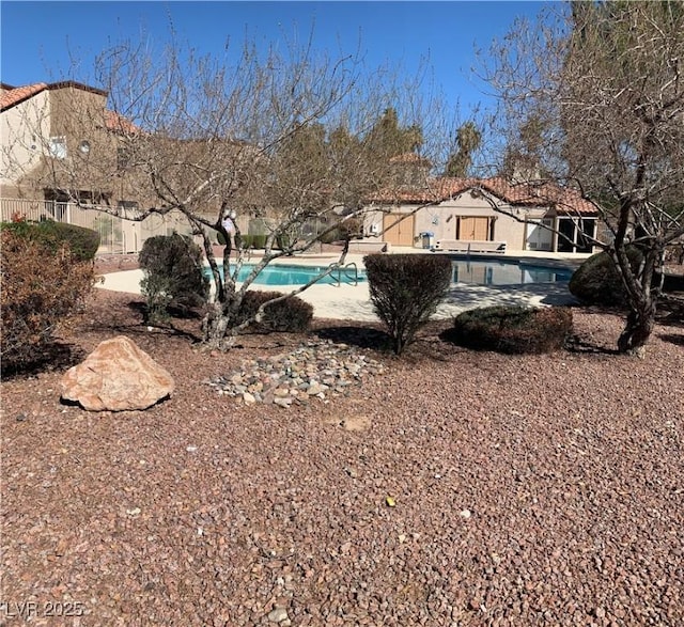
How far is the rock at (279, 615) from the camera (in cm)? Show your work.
Endpoints: (267, 615), (288, 615)
Actual size ≈ 9.5 cm
Size in pixels = 288 − 267 = 21 px
Focal length ≈ 570 px
Distance = focal length × actual size / size in pixels = 570 × 9.5 / 21 = 257.9 cm
